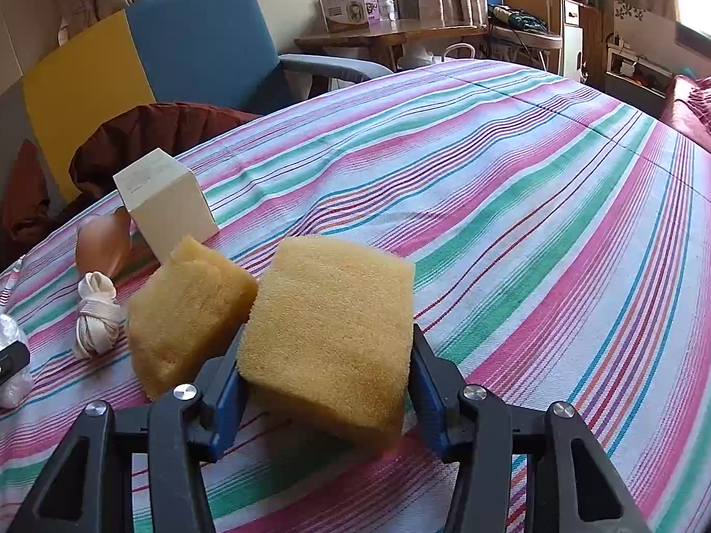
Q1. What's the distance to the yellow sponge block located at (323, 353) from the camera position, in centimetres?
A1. Roughly 9.1 centimetres.

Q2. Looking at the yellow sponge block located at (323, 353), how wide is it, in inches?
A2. Around 2.1 inches across.

